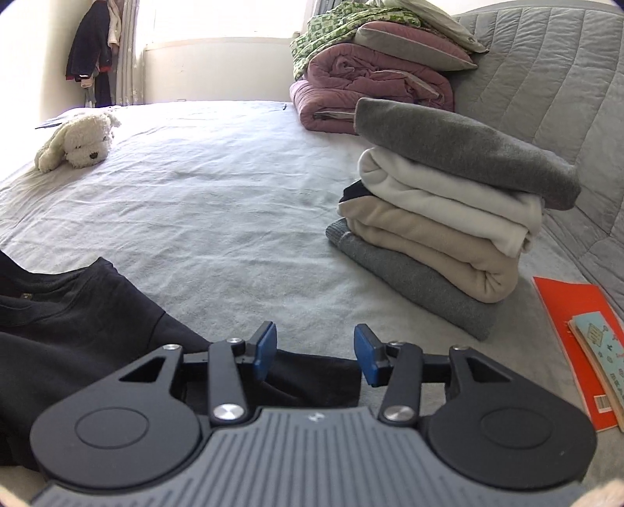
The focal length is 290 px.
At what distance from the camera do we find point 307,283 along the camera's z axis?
0.864 feet

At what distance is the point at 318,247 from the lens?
1.028 ft

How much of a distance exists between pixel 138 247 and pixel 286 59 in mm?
2335

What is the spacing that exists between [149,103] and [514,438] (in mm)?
2870

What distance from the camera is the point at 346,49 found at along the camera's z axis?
71.0 cm

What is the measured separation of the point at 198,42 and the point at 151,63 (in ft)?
1.50

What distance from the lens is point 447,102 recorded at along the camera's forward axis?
2.562ft

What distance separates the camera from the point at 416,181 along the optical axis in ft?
0.76

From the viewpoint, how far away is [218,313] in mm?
218

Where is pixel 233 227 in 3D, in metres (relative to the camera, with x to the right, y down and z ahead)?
(-0.094, -0.037, 0.329)

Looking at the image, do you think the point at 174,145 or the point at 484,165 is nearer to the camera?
the point at 484,165

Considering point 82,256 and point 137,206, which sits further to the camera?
point 137,206

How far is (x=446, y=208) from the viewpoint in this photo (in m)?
0.22

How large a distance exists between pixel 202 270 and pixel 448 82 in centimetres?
95.0

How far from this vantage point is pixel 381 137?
23.2 cm

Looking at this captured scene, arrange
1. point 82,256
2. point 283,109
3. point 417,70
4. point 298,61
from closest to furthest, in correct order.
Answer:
point 82,256
point 417,70
point 298,61
point 283,109

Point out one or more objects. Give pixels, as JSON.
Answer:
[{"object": "orange book", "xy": [573, 351]}]

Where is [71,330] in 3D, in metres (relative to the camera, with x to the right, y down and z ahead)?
(-0.176, 0.053, 0.151)
